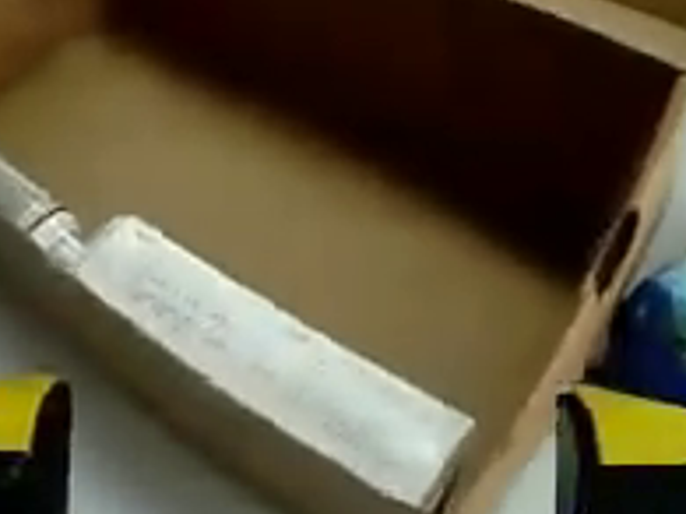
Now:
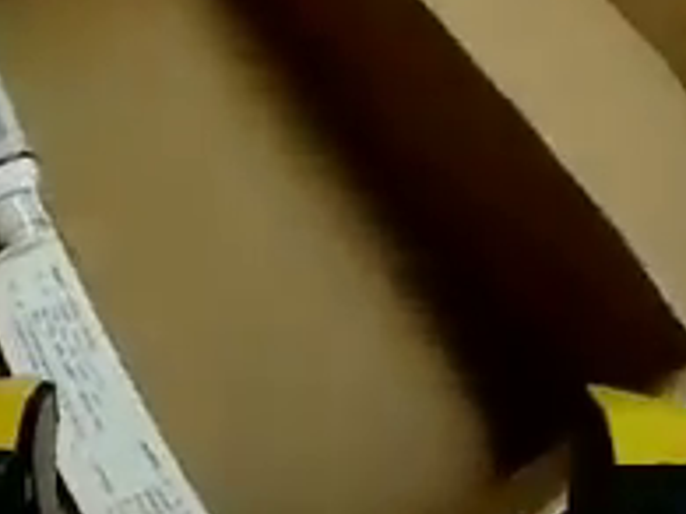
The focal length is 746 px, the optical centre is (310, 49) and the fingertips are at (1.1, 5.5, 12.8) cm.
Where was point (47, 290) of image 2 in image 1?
[144, 250]
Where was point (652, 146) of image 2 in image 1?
[570, 3]
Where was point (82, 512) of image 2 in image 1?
[259, 411]
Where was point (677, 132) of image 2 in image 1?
[585, 1]
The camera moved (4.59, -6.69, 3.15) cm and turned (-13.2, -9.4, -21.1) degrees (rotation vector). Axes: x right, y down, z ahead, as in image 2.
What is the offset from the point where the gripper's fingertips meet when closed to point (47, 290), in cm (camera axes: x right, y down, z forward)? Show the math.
Same point in image 1: (144, 250)
Lens distortion: large, but it has little effect on this depth
Corrected for the turn = (144, 250) rotated by (13.2, 9.4, 21.1) degrees = (242, 27)
Parallax in y = 27 − 290 = -263 px
Pixels from centre = 27 − 49 = -22 px
Depth = (focal length × move down − pixels from centre × move ahead) / parallax = (746 × (-6.69) − (-22) × 3.15) / (-263) = (-4990.74 − (-69.3)) / (-263) = -4921.44 / (-263) = 18.7 cm
Right of the camera ≈ -7.2 cm
Down from the camera ≈ 6.6 cm
From the fingertips = (right, down, depth) − fingertips = (-7.2, 6.6, 18.7) − (1.1, 5.5, 12.8) = (-8.3, 1.1, 5.9) cm
Between the fingers? no
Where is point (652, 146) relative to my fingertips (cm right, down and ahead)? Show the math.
Same point in image 1: (570, 3)
Lens distortion: large, but it has little effect on this depth
Corrected for the turn = (570, 3) rotated by (13.2, 9.4, 21.1) degrees = (756, -48)
Parallax in y = -48 − 146 = -194 px
Pixels from centre = -48 − 49 = -97 px
Depth = (focal length × move down − pixels from centre × move ahead) / parallax = (746 × (-6.69) − (-97) × 3.15) / (-194) = (-4990.74 − (-305.55)) / (-194) = -4685.19 / (-194) = 24.2 cm
Right of the camera ≈ 12.0 cm
Down from the camera ≈ 3.4 cm
From the fingertips = (right, down, depth) − fingertips = (12.0, 3.4, 24.2) − (1.1, 5.5, 12.8) = (10.9, -2.1, 11.4) cm
Between the fingers? no
